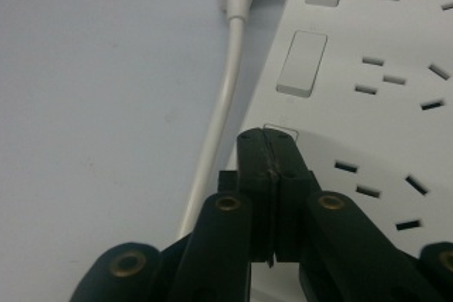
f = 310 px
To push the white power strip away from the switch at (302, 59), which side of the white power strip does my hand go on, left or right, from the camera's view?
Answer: left
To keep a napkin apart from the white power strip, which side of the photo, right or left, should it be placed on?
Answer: left
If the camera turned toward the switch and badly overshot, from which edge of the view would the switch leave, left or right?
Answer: left
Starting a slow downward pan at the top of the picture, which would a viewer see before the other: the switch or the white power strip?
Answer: the switch
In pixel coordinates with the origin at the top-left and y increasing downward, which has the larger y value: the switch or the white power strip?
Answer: the white power strip
